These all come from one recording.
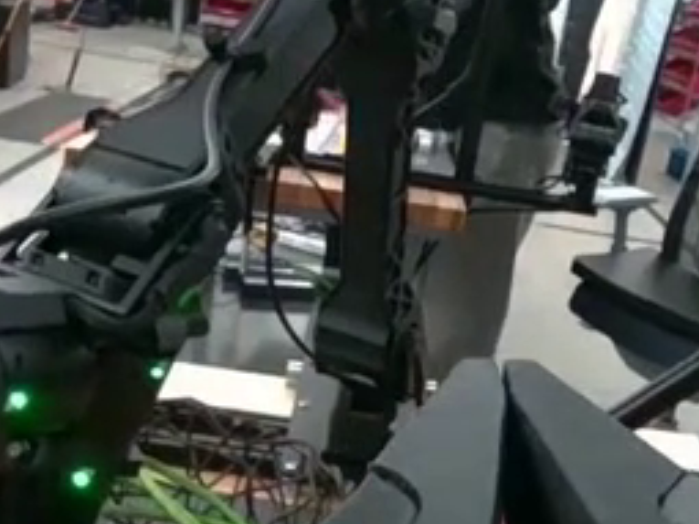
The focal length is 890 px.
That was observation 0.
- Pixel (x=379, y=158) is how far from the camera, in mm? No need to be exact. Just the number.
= 640
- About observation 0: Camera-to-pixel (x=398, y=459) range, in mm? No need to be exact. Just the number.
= 77
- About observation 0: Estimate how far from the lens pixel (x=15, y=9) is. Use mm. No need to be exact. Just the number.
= 5603
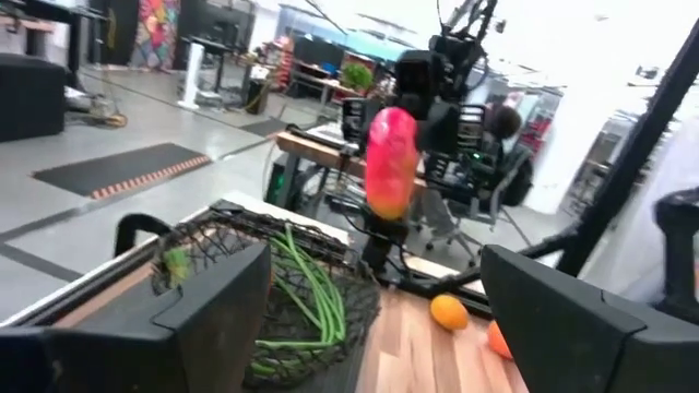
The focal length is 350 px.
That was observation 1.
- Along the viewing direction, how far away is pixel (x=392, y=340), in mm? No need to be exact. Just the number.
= 588
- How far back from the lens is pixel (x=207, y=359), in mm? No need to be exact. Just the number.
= 68
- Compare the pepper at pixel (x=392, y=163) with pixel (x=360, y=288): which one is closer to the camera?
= pepper at pixel (x=392, y=163)
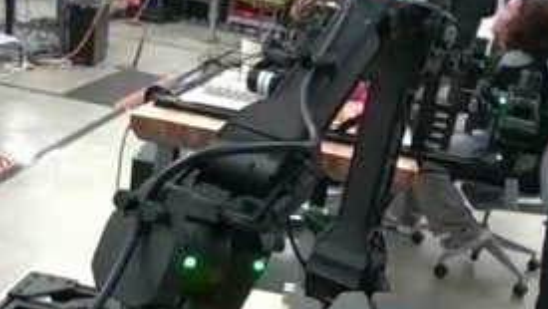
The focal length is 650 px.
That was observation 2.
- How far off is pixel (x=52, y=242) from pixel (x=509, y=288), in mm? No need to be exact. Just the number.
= 2112
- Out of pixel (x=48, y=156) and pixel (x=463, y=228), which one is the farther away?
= pixel (x=48, y=156)
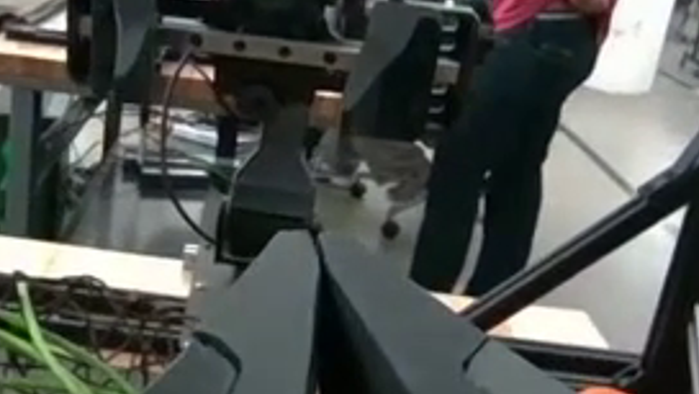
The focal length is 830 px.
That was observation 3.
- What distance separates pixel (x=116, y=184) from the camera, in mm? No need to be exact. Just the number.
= 2812
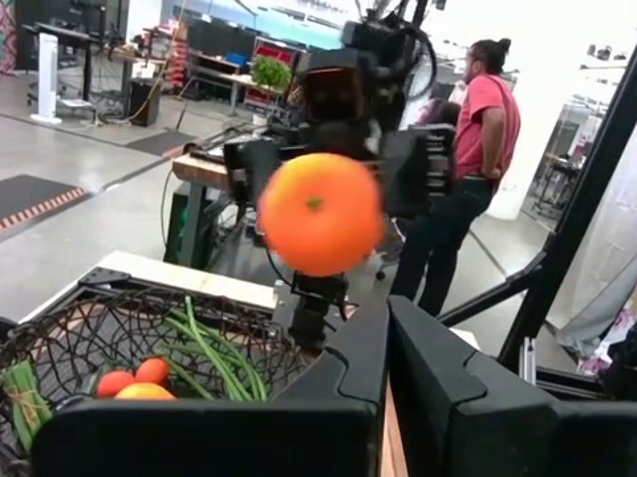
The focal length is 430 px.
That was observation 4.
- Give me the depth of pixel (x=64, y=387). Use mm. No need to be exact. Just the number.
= 514
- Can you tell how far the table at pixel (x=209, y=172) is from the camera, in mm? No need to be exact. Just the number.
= 1667
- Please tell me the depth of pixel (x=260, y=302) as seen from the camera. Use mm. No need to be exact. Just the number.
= 817
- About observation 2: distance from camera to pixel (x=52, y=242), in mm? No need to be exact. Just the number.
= 2786
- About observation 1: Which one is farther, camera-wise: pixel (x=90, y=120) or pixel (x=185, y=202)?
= pixel (x=90, y=120)
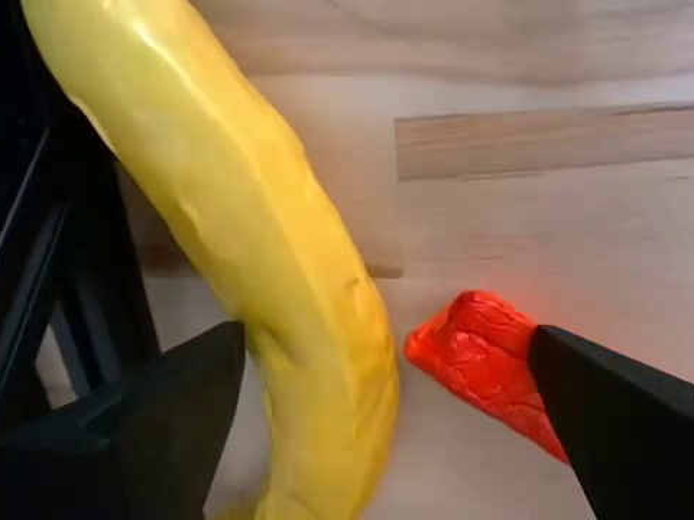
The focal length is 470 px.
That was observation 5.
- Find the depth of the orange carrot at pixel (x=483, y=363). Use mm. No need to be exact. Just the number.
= 123
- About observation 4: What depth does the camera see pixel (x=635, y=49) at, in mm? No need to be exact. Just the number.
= 554
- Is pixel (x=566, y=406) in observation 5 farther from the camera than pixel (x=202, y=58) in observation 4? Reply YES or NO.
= NO
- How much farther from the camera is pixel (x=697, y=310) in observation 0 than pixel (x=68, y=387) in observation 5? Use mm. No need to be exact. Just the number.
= 1846
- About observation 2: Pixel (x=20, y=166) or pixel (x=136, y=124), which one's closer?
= pixel (x=136, y=124)
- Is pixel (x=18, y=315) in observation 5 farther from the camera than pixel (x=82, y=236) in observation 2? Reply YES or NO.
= NO
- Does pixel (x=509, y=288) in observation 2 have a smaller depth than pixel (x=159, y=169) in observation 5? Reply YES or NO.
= NO
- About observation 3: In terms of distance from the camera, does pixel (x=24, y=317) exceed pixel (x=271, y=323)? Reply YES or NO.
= YES
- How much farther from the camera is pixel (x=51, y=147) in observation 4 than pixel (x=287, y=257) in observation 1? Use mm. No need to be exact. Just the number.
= 3449
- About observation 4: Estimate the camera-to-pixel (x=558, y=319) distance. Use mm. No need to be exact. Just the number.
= 3104
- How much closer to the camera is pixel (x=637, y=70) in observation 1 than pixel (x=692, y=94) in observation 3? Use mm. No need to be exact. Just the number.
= 1133
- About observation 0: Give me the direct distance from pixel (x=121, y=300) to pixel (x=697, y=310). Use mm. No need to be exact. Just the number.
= 1857
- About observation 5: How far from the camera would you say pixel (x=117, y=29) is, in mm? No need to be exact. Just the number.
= 86
